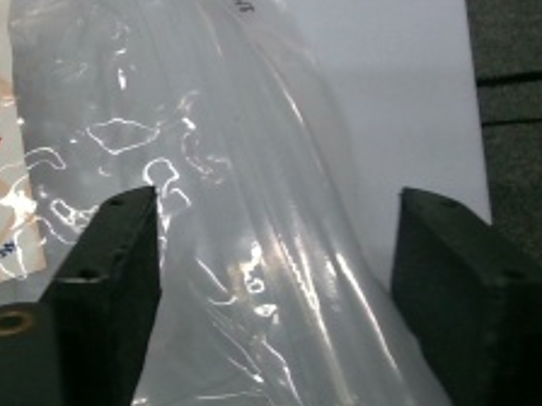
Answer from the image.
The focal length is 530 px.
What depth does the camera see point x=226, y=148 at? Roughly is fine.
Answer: Close to 0.14 meters.
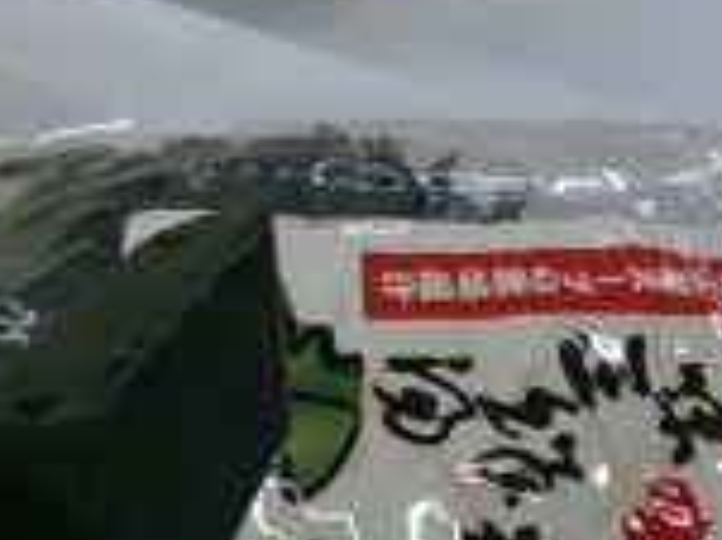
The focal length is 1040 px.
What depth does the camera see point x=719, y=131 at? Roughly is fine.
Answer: Close to 0.22 meters.
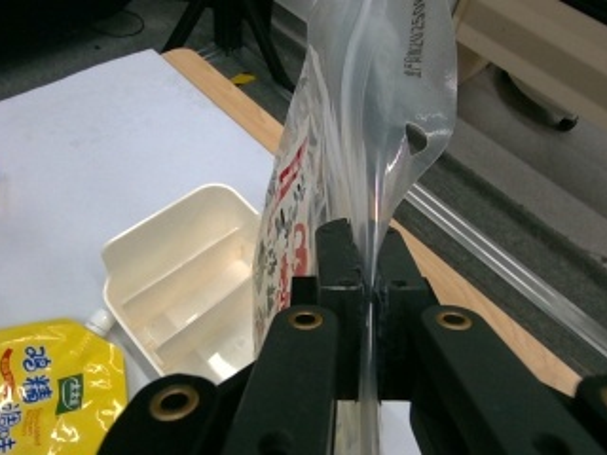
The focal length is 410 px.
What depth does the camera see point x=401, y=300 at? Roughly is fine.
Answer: Close to 0.08 meters.
